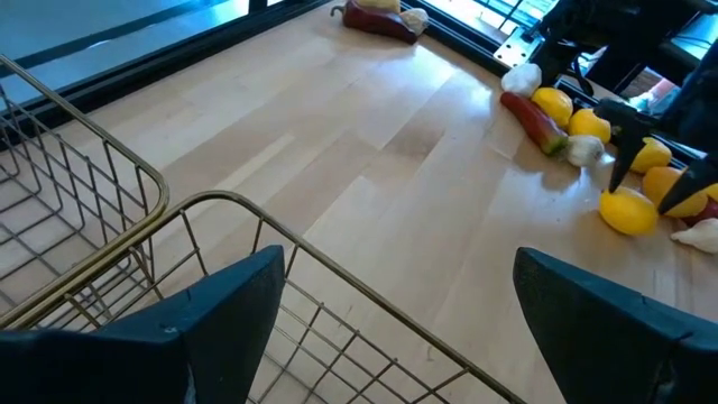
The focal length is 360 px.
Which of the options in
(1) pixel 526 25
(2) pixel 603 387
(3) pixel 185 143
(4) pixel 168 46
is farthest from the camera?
(1) pixel 526 25

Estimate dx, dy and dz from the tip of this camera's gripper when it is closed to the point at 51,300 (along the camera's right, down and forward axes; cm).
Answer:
(-13.3, 1.8, 3.3)

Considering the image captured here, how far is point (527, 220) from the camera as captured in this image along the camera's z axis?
425 mm

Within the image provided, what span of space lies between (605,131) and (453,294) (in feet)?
1.211

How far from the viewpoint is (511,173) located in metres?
0.468

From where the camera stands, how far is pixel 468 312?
333mm

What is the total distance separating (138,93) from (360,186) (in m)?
0.254

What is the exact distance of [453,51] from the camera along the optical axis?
2.031 feet

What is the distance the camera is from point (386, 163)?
1.375ft

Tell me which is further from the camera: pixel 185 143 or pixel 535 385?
pixel 185 143

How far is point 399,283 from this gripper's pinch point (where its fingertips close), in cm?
23.0

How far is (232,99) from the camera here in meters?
0.413

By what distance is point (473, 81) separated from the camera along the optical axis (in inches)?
22.77

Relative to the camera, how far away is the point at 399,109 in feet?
1.589

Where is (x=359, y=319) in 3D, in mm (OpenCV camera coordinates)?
(-2, 95, 303)

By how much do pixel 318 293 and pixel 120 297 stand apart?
141mm

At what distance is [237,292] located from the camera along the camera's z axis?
3.09 inches

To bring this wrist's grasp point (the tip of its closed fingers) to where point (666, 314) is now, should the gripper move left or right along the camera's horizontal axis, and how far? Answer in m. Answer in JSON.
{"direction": "right", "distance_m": 0.046}

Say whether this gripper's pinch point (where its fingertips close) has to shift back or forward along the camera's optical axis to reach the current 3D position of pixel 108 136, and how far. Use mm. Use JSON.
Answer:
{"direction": "forward", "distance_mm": 91}

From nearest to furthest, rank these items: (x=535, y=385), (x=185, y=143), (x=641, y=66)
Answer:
1. (x=535, y=385)
2. (x=185, y=143)
3. (x=641, y=66)

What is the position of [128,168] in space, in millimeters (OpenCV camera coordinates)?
(-212, -33, 327)

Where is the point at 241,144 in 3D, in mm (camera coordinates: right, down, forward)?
(-126, -64, 379)

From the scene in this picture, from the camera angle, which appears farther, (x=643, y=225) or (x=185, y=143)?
(x=643, y=225)

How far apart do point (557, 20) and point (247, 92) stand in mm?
462

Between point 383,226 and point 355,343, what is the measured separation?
12.0 centimetres

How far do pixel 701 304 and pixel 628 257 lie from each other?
0.092 metres

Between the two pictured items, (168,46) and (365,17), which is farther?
(365,17)
